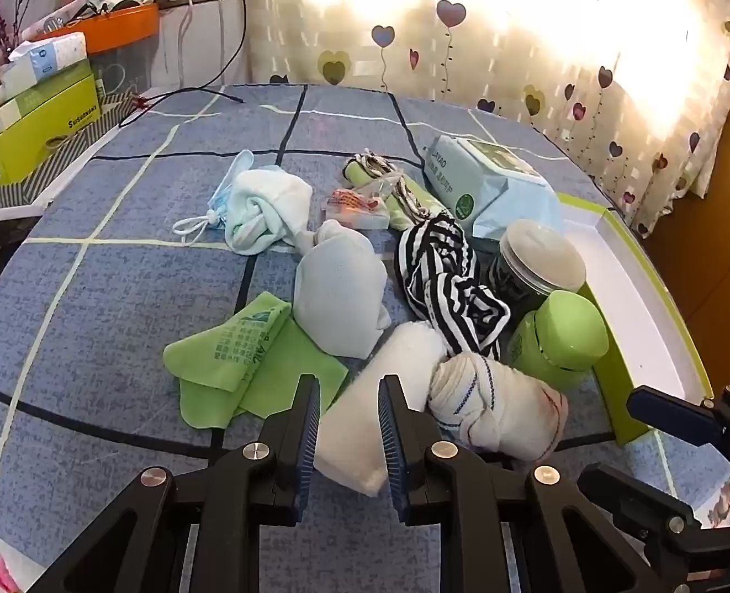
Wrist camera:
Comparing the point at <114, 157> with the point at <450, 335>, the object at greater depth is the point at <114, 157>.
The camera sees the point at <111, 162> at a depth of 314 mm.
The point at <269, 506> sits 64 mm from the camera.
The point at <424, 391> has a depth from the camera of 174 mm.
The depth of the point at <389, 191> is 256 mm.
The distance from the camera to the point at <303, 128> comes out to 406 mm.
